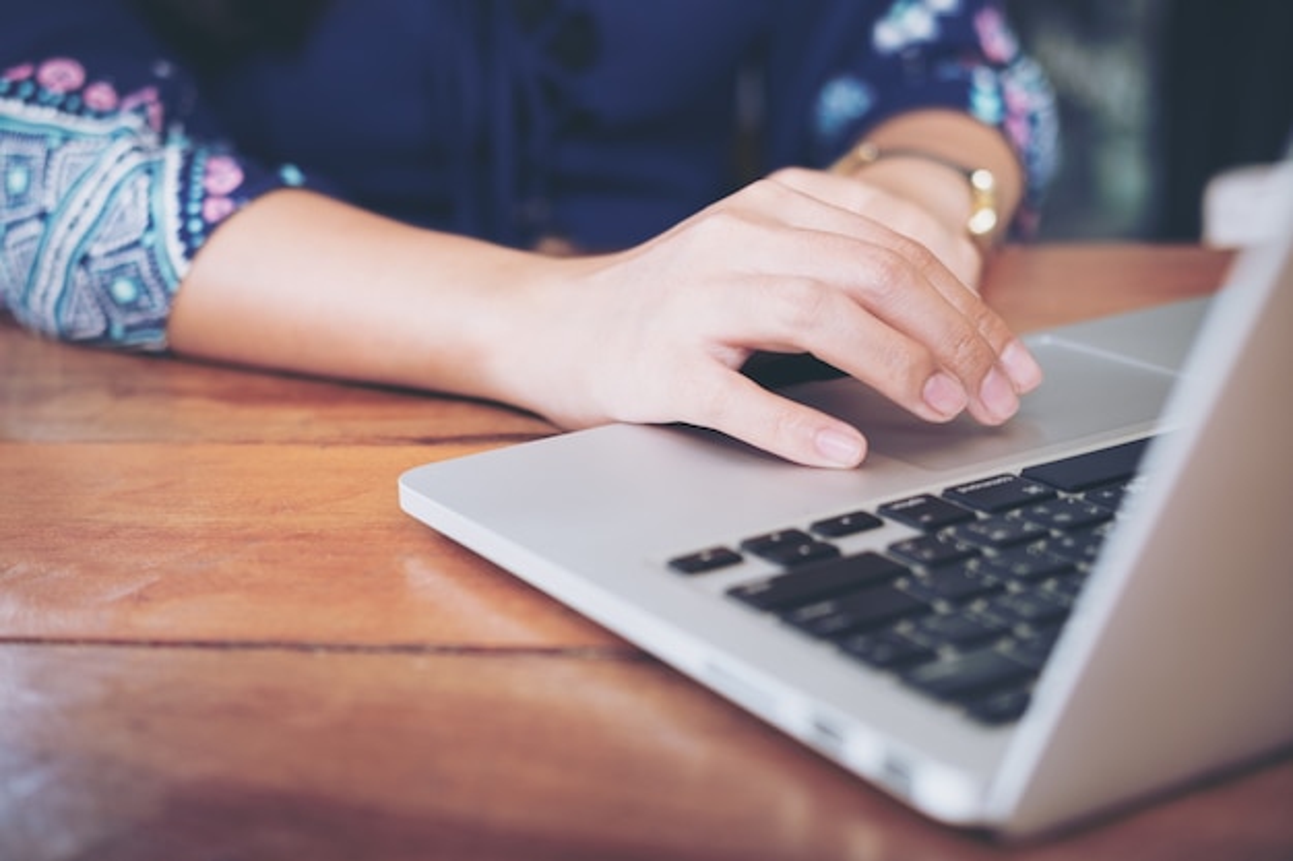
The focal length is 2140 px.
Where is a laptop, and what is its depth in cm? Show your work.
Location: (963, 566)
Edge pixels: (405, 511), (1291, 560)
Span in pixels = √((1291 − 405)² + (560 − 511)²) = 887 px
Real span ≈ 22.8 cm
Distance from the camera = focal length × real span ÷ span in pixels = 2140 × 22.8 ÷ 887 = 55.0 cm
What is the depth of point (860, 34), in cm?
120.2
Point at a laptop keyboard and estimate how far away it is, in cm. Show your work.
Location: (947, 577)
Edge pixels: (674, 568), (1104, 539)
Span in pixels = √((1104 − 674)² + (568 − 539)²) = 431 px
Real span ≈ 11.4 cm
Distance from the camera = focal length × real span ÷ span in pixels = 2140 × 11.4 ÷ 431 = 56.6 cm
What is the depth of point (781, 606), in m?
0.560
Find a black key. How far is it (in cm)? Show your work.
Location: (818, 581)
Edge pixels: (734, 597), (905, 568)
Span in pixels = √((905 − 734)² + (597 − 568)²) = 173 px
Real span ≈ 4.6 cm
Distance from the camera = focal length × real span ÷ span in pixels = 2140 × 4.6 ÷ 173 = 56.9 cm
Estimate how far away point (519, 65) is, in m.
1.170
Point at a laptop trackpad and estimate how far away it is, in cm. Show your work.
Location: (1035, 426)
Edge pixels: (787, 393), (1168, 393)
Span in pixels = 1168 − 787 = 381 px
Real span ≈ 13.1 cm
Distance from the camera = focal length × real span ÷ span in pixels = 2140 × 13.1 ÷ 381 = 73.6 cm
